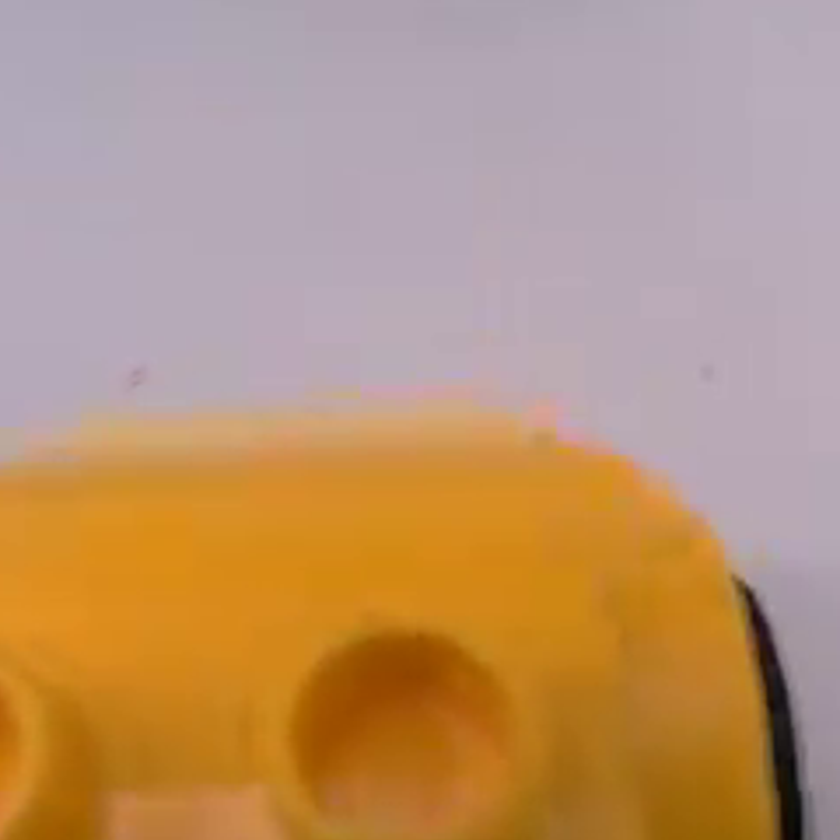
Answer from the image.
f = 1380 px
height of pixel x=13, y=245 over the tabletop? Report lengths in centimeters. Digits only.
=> 0.0
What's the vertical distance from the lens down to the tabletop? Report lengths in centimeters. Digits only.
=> 10.5
